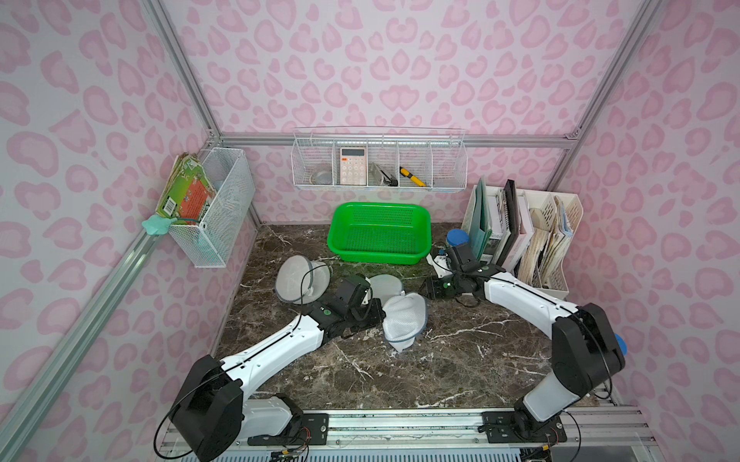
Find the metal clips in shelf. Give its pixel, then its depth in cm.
(391, 180), 93.3 cm
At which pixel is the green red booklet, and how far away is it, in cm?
(189, 189), 74.8 cm
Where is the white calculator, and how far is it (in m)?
(352, 159), 0.960 m
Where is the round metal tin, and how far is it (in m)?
(322, 177), 0.947 m
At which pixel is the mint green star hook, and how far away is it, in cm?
(156, 224), 63.8 cm
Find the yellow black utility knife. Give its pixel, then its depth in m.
(402, 170), 1.006 m
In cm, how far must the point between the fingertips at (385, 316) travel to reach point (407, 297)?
12.6
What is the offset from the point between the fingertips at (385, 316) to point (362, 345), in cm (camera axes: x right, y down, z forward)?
-6.8, 10.8, 7.1
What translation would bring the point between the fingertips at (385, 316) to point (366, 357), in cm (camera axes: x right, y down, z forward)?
-5.5, 13.7, 4.9
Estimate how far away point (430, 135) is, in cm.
97.5
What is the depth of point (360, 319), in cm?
67.3
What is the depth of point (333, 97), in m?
0.89
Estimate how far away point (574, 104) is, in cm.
89.8
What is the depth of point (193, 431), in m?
0.42
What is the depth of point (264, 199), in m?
1.18
